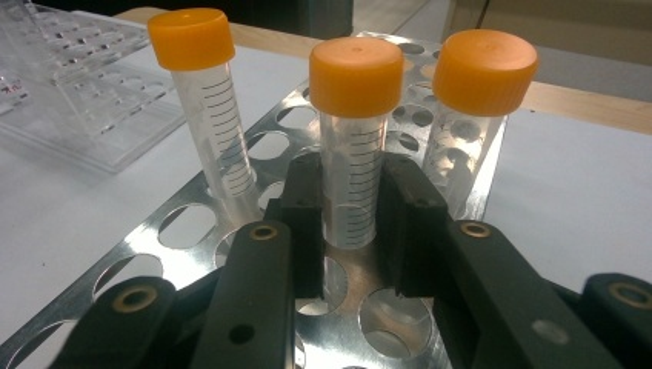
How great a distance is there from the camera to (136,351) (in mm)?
47

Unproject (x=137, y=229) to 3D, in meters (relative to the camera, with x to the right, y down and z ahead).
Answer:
(-0.054, 0.013, 0.096)

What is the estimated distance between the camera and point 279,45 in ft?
1.43

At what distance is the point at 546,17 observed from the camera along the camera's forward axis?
1148 millimetres

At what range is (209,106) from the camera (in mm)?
97

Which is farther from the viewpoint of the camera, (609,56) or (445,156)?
(609,56)

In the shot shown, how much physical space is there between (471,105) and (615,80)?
1.53m

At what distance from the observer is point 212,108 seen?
0.10 metres

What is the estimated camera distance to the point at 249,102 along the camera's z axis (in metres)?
0.30

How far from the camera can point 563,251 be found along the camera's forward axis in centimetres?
18.9

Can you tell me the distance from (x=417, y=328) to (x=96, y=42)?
10.45 inches

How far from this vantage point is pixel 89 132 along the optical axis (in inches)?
8.29

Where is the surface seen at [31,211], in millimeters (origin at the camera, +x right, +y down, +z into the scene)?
(-188, 17, 212)

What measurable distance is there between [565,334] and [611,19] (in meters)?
1.47

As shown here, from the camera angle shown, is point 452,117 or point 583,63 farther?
point 583,63

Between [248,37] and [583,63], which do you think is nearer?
[248,37]

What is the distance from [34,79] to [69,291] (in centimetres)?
19.2

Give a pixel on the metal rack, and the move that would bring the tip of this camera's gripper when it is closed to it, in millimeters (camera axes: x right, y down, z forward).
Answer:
[192, 254], offset (-45, 12, -22)
